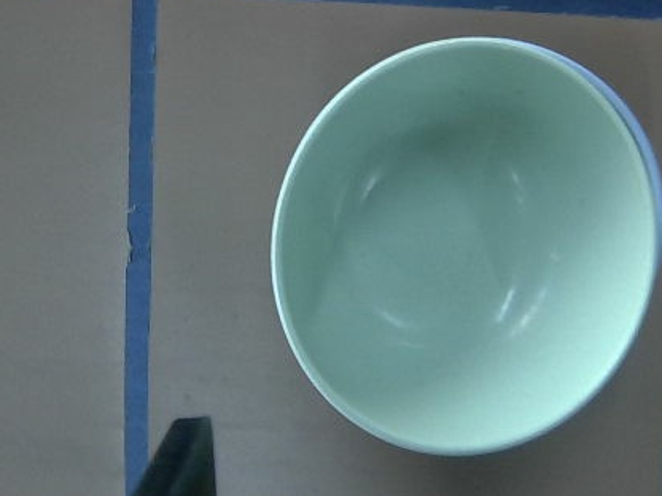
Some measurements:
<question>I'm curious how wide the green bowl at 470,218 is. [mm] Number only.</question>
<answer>134</answer>
